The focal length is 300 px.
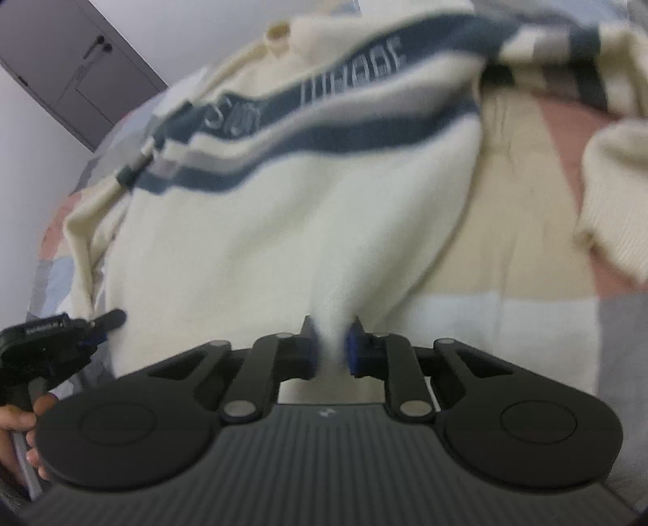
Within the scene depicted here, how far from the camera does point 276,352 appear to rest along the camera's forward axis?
0.084 metres

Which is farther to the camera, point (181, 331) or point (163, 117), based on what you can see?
point (163, 117)

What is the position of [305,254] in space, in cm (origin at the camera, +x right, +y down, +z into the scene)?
(-1.7, 0.1, 21.1)

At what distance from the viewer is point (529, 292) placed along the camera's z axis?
5.46 inches

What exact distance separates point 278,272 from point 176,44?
130.2 centimetres

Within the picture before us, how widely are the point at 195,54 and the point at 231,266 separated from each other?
4.090 ft

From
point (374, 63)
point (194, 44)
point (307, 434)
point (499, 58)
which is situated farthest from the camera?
point (194, 44)

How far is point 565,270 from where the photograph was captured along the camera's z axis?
134 mm

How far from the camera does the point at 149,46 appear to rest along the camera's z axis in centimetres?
90.5

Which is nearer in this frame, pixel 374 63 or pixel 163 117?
pixel 374 63

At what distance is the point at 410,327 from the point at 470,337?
36 mm

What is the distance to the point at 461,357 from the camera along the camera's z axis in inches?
3.16

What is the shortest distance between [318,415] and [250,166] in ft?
0.868

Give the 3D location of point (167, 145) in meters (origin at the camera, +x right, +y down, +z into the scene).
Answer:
(-0.224, -0.148, 0.352)

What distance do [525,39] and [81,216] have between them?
26.63 inches

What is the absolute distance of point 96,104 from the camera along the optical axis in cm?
114.4

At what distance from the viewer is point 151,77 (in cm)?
105.5

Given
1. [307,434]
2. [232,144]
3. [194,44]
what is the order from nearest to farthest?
[307,434] → [232,144] → [194,44]

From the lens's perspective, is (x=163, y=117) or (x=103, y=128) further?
(x=103, y=128)

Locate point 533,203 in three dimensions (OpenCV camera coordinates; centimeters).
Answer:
(13.4, -3.3, 16.3)

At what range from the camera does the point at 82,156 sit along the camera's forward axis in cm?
142.5

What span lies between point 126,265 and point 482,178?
36.8 cm

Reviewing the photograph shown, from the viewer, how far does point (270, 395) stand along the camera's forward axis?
65mm
